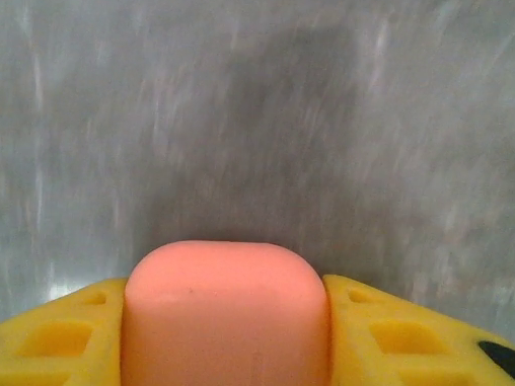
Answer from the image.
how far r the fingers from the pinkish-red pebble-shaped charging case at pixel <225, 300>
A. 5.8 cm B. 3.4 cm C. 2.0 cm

C

